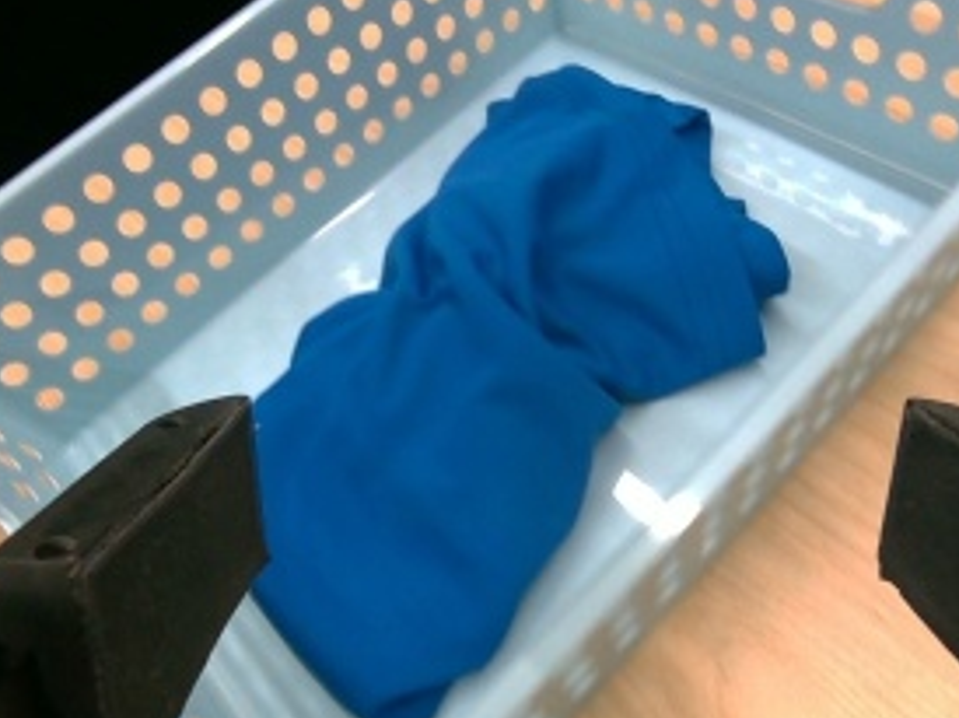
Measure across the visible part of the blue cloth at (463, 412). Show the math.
Real span ≈ 21.0 cm
Endpoints: (277, 623), (709, 135)
Span in pixels = √((709 - 277)² + (623 - 135)²) = 652 px
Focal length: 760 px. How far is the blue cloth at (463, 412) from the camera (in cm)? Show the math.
Distance = focal length × real span / span in pixels = 760 × 21.0 / 652 = 24.5 cm
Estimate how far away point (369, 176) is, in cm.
30.1
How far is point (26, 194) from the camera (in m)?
0.221
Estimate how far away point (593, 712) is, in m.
0.192
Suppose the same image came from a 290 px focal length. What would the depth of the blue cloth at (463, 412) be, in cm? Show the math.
Distance = focal length × real span / span in pixels = 290 × 21.0 / 652 = 9.3 cm
